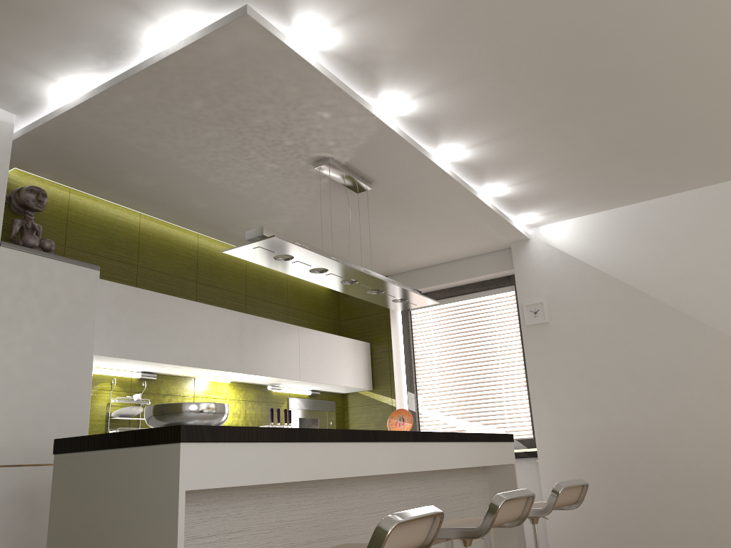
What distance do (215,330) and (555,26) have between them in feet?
9.06

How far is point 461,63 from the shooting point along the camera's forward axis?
2957mm

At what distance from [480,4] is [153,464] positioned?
2.12 meters

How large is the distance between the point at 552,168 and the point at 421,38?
1678 mm

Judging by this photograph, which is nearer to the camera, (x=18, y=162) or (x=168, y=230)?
(x=18, y=162)

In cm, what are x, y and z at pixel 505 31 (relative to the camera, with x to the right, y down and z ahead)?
(61, -105, 275)

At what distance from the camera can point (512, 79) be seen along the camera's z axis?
3.10m

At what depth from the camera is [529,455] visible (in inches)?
190

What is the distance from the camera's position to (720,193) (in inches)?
175

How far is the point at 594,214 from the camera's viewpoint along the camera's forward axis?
16.1 ft

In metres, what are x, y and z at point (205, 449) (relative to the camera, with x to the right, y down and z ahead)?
(-0.51, 0.56, 2.02)

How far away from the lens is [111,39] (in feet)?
8.73

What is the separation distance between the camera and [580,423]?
4.62 metres

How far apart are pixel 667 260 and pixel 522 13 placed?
2618 mm

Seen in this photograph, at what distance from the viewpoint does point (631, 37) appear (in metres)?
2.84

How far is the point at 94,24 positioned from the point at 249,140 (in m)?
0.98

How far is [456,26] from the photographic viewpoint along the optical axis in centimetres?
270

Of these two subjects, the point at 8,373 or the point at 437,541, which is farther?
the point at 8,373

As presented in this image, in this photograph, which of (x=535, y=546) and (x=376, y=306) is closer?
(x=535, y=546)

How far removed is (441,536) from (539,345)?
9.07 feet

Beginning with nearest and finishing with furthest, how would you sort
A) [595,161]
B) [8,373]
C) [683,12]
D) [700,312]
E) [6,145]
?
1. [683,12]
2. [8,373]
3. [6,145]
4. [595,161]
5. [700,312]

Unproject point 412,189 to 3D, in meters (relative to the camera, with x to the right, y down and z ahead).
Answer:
(0.31, -0.55, 4.08)

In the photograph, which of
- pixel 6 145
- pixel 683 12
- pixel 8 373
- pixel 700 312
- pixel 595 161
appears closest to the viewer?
pixel 683 12
